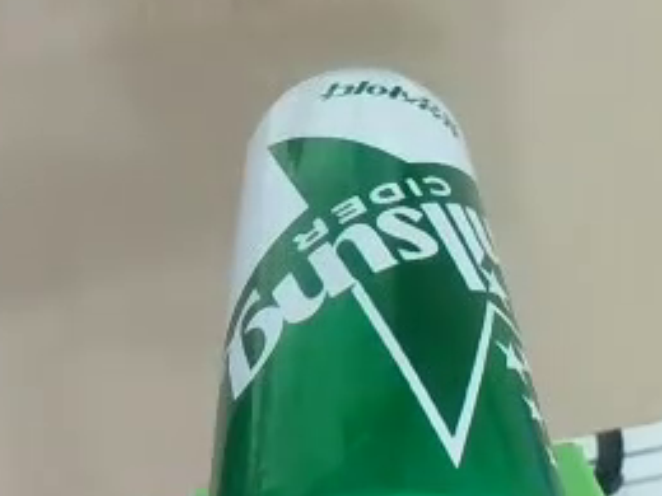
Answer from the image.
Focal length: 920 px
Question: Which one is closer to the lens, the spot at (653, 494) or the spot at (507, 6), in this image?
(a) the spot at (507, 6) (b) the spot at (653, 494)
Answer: (a) the spot at (507, 6)

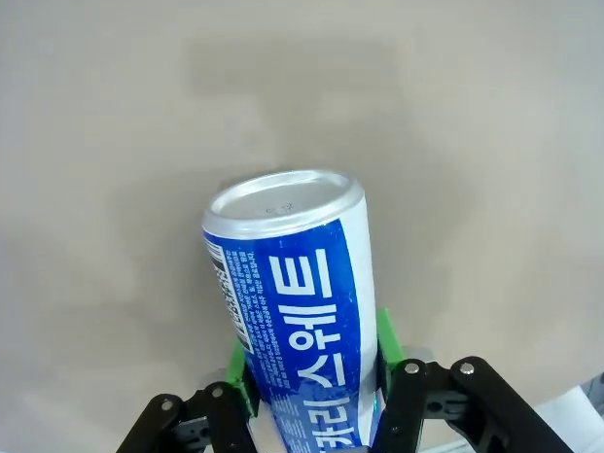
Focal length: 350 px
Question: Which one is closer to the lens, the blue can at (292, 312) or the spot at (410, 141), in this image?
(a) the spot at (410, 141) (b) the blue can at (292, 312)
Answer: (b) the blue can at (292, 312)

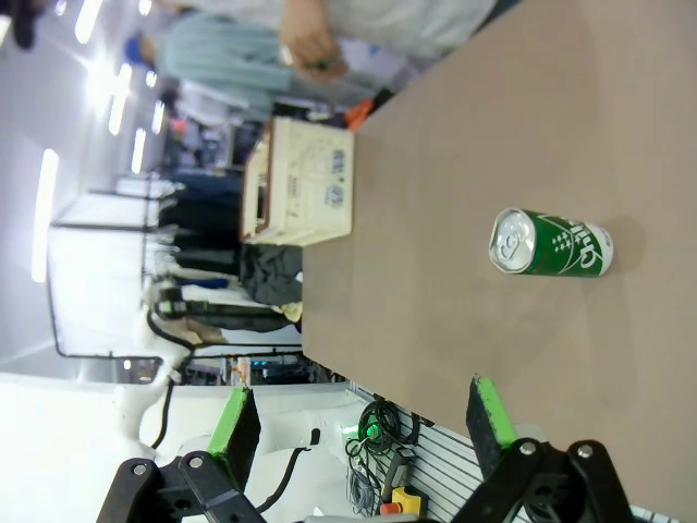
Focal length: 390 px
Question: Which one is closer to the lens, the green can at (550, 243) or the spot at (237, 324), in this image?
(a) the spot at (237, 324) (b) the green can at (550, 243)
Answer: (b) the green can at (550, 243)

